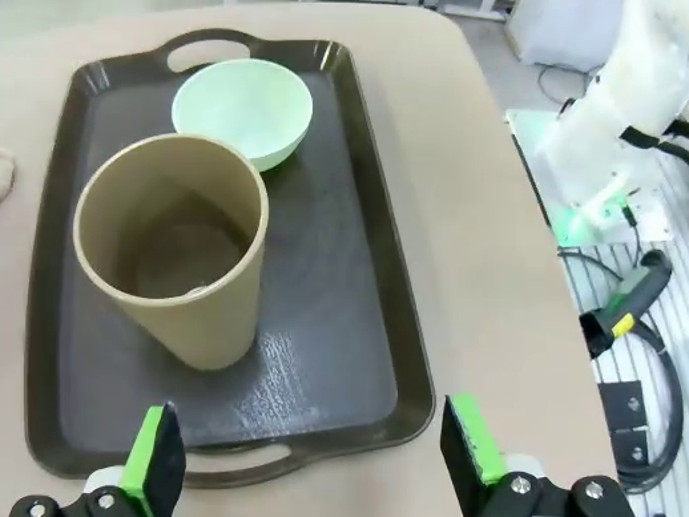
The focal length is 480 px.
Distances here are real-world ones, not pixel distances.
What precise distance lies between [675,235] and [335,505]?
68.1 cm

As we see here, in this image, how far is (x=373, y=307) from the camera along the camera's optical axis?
0.37 meters

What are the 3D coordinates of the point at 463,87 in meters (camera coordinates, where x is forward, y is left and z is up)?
(0.508, -0.133, 0.193)

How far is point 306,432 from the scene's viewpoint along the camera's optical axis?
31.8 centimetres

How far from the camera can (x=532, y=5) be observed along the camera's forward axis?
1.79 m

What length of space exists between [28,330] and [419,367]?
0.28m

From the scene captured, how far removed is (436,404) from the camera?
34.2cm

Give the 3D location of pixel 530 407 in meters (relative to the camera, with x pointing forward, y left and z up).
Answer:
(0.351, -0.147, -0.117)

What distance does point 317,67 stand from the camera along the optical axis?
48.0cm

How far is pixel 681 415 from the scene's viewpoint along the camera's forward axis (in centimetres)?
50.7

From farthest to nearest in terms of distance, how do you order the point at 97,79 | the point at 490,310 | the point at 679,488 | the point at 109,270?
the point at 679,488 → the point at 97,79 → the point at 490,310 → the point at 109,270

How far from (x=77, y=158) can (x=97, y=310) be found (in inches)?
6.02

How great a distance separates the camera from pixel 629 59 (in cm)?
44.9

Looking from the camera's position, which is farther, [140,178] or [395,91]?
[395,91]

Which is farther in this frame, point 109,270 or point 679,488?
point 679,488

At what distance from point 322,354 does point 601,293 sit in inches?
17.06

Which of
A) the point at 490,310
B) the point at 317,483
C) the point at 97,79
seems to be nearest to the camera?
the point at 317,483

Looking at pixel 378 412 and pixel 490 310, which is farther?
pixel 490 310

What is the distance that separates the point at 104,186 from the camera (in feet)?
0.68

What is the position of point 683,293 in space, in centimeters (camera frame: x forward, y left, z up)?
(60.6, -51.3, -4.8)

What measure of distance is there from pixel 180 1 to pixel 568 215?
6.452 ft

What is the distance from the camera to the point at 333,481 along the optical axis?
30.8cm

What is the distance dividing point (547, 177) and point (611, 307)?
0.21 meters
